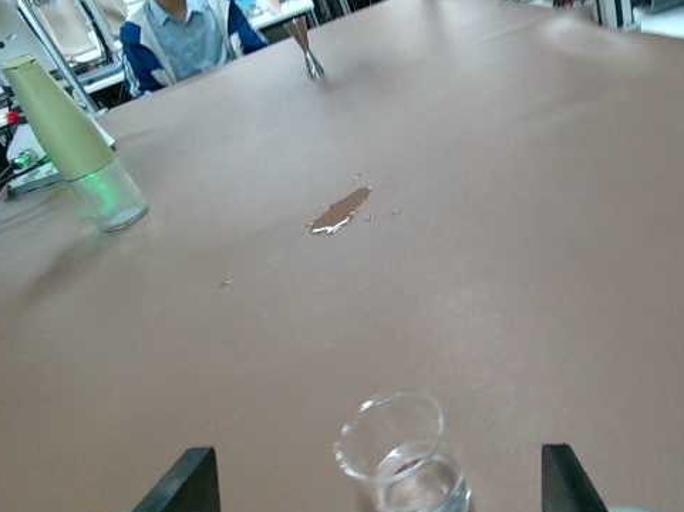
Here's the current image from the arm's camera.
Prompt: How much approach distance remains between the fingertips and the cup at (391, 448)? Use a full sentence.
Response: To be level with the cup at (391, 448), the gripper must still advance 134 millimeters.

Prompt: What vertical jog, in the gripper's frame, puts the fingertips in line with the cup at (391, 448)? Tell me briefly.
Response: Move the gripper 65 millimeters down.

